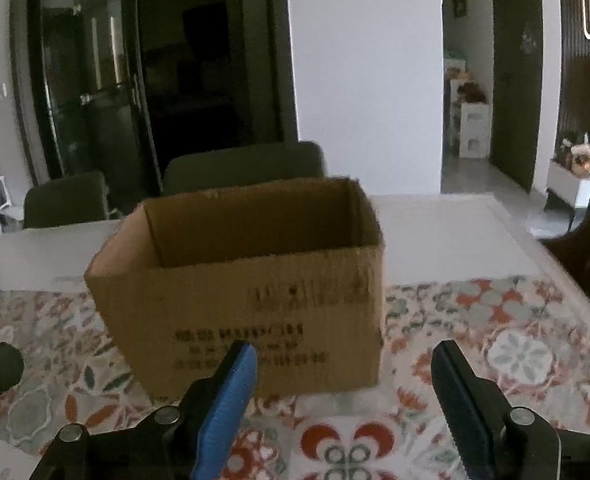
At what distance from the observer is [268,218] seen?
0.370 meters

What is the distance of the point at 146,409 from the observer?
0.991 ft

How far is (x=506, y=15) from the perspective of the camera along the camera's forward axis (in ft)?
7.570

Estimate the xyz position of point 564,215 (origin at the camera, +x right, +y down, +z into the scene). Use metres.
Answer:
(1.862, -0.193, 1.936)

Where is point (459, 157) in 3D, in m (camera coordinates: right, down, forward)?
(1.667, -0.864, 3.287)

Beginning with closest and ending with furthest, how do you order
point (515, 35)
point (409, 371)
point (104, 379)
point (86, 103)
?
1. point (409, 371)
2. point (104, 379)
3. point (86, 103)
4. point (515, 35)

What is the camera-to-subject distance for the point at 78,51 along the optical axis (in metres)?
1.386

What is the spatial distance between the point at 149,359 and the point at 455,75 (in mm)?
4052

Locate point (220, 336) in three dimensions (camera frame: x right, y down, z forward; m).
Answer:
(-0.059, 0.073, 0.261)

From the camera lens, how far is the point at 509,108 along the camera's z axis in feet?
8.559

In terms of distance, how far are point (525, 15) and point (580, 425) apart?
3.152m

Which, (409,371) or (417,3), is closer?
(409,371)

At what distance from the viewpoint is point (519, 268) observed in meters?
0.419

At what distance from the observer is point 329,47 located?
121.6 cm

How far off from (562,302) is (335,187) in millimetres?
317

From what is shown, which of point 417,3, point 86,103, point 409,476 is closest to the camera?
point 409,476

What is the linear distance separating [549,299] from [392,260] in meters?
0.224

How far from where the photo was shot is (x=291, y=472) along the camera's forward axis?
234mm

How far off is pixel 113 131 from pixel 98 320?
1.480 metres

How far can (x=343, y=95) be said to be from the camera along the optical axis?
1305 mm

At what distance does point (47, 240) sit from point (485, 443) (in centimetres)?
96.3

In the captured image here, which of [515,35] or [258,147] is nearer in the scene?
[258,147]

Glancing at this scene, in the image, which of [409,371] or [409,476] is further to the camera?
[409,371]
